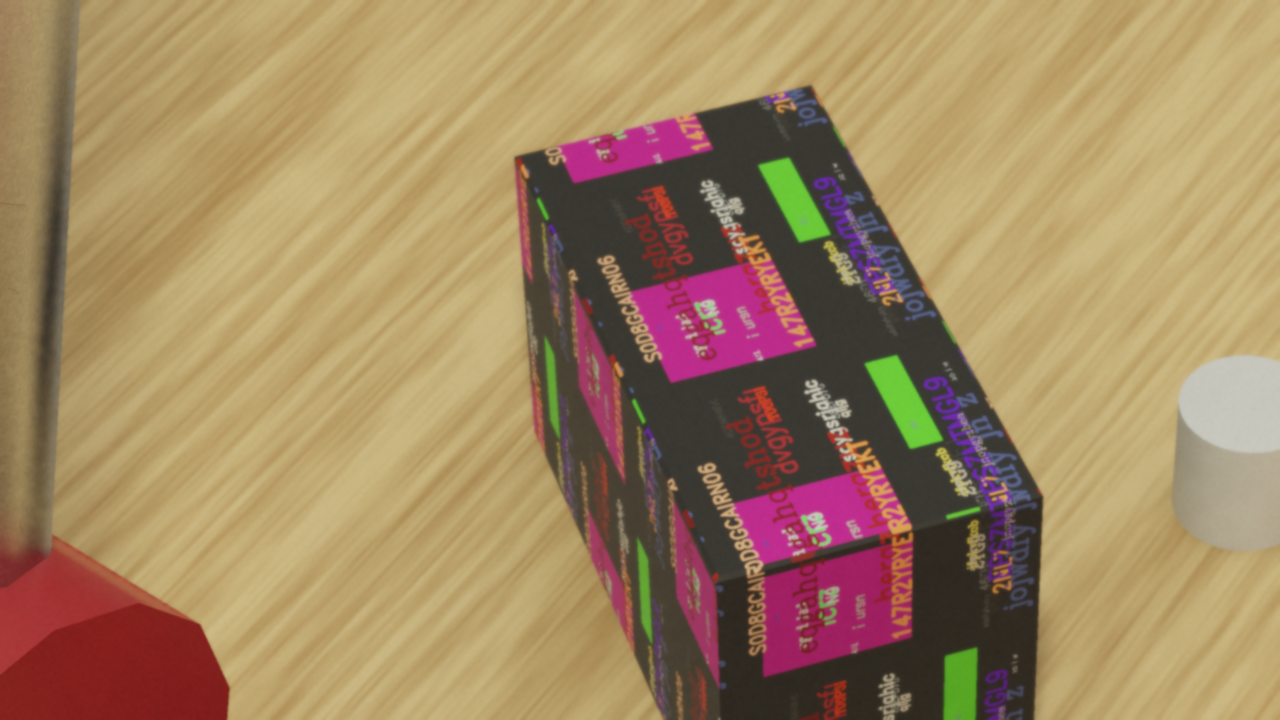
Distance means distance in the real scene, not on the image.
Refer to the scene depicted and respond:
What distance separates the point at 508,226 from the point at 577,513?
0.315 ft

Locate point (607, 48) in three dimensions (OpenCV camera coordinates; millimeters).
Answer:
(-7, -72, 981)

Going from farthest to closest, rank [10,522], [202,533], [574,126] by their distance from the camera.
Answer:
[574,126], [202,533], [10,522]

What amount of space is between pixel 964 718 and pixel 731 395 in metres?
0.076

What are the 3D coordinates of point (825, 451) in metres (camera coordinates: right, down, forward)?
(0.034, 0.017, 0.774)

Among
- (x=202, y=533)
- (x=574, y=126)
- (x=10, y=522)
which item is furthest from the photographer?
(x=574, y=126)

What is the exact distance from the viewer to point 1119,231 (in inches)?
36.58

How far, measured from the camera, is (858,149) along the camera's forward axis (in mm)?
952

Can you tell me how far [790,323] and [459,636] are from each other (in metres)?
0.103

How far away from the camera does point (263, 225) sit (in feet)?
3.086

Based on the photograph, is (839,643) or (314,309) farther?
(314,309)

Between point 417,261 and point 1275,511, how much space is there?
19.9cm

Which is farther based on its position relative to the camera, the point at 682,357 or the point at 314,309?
the point at 314,309

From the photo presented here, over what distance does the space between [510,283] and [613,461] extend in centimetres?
11.7

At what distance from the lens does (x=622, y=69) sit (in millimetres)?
975

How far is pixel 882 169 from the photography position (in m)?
0.947

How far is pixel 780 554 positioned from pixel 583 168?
0.112 metres

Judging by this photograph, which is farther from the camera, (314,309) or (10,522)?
(314,309)

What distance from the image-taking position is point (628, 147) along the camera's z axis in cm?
83.7

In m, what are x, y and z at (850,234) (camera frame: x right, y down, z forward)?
(0.040, -0.024, 0.816)

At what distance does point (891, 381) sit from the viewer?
786mm

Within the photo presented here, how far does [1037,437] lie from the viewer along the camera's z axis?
0.884 m

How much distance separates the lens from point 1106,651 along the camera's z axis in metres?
0.840
